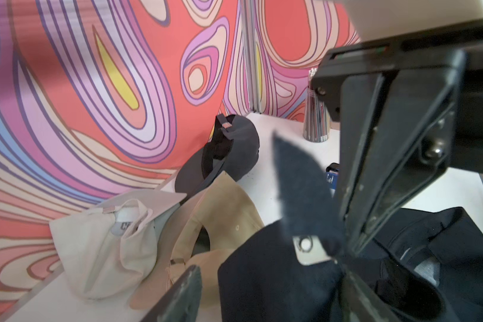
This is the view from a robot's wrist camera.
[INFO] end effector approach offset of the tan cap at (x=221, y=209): 224mm
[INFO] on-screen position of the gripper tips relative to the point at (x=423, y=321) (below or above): Above
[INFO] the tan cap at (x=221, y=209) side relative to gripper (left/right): Left
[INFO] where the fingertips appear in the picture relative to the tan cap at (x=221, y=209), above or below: Below
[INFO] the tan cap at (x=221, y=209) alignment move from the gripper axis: 82mm to the left, 144mm down
